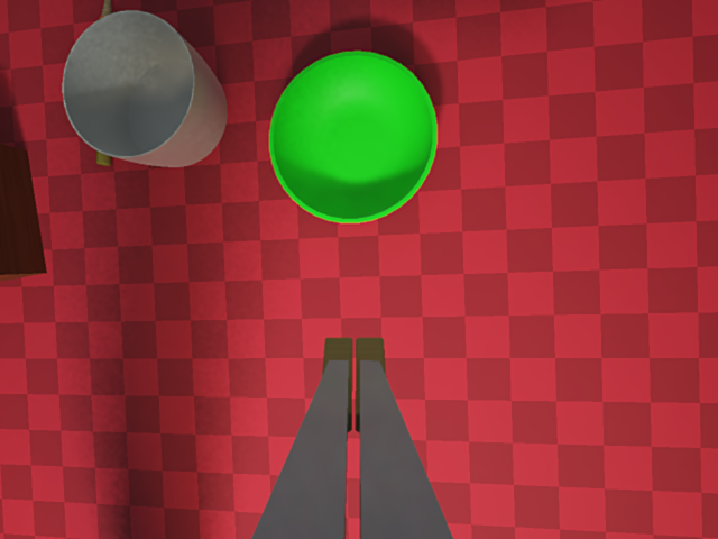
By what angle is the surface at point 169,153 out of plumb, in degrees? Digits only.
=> 3
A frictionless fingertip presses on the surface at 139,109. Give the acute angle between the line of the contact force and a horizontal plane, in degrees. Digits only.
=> 90
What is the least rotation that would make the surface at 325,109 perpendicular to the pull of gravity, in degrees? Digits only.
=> 31
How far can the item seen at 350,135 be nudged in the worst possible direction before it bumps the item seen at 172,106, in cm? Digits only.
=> 4.6
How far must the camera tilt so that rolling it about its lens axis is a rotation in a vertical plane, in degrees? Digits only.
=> 81
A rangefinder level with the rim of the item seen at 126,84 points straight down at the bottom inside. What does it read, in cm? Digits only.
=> 5.9
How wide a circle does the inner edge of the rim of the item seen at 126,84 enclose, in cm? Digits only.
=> 9.8
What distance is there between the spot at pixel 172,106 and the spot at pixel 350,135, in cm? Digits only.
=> 15.1
